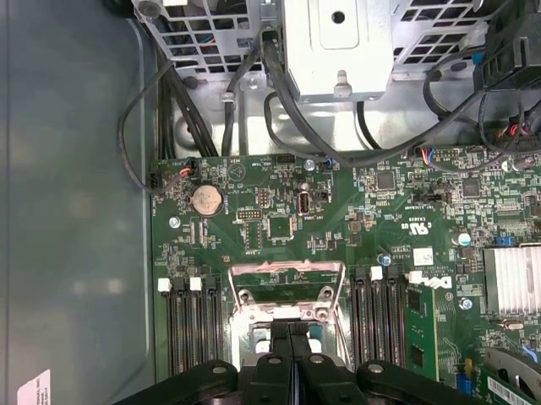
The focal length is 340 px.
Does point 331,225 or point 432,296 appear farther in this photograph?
point 331,225

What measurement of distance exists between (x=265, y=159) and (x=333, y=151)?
52 millimetres

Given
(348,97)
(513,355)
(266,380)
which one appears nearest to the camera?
(266,380)

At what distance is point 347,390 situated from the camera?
0.090m

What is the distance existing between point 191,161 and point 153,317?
109 millimetres

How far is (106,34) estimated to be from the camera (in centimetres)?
18.2

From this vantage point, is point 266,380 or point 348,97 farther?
point 348,97

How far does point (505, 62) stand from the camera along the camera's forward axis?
0.164m

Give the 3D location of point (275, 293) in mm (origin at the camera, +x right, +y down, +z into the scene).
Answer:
(5, 59, 227)

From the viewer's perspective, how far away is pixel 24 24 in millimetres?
119

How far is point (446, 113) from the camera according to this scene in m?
0.218

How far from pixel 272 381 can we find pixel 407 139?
205mm

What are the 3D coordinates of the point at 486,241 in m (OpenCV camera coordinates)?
(0.148, 0.024, 0.226)

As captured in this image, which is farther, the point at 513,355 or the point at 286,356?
the point at 513,355

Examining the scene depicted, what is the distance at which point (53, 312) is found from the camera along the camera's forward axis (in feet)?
0.428

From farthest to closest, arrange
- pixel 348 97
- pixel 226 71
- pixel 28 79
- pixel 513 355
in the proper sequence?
pixel 226 71 > pixel 513 355 > pixel 348 97 > pixel 28 79

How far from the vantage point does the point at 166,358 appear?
0.225m

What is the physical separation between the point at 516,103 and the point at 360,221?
0.138m

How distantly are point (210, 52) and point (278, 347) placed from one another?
179mm

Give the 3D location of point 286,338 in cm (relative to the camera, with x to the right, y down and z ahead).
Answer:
(0.7, 5.5, 13.8)

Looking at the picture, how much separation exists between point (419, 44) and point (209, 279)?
20.1 centimetres

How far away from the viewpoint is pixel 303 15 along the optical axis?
0.502ft

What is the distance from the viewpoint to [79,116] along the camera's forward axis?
15.2 cm
